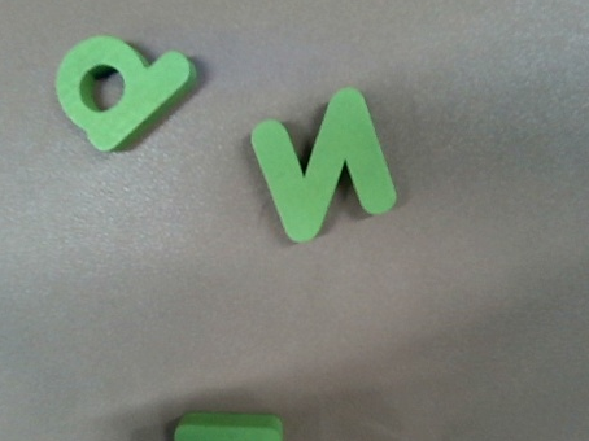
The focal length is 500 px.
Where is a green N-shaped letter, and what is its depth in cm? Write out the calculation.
Location: (347, 139)
Endpoints: (268, 186), (379, 144)
Span in the image = √((379 - 268)² + (186 - 144)²) = 119 px
Physical span ≈ 2.9 cm
Distance from the camera = focal length × physical span / span in the image = 500 × 2.9 / 119 = 12.2 cm
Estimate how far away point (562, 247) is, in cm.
13.4
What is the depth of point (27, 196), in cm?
14.0
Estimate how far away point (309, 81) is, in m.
0.129
